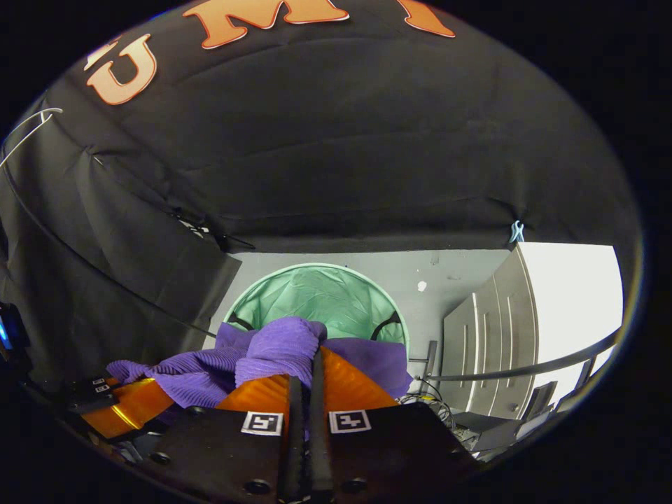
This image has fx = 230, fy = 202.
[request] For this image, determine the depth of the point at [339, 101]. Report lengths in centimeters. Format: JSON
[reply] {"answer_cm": 48.7}
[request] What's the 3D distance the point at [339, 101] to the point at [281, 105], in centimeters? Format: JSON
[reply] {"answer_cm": 15.8}
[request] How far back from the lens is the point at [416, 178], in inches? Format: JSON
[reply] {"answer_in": 28.3}
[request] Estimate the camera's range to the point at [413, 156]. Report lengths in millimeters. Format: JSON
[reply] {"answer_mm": 643}
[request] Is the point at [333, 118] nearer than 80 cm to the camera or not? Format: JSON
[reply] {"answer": true}
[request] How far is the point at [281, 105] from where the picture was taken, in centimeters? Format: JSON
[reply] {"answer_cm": 48.6}
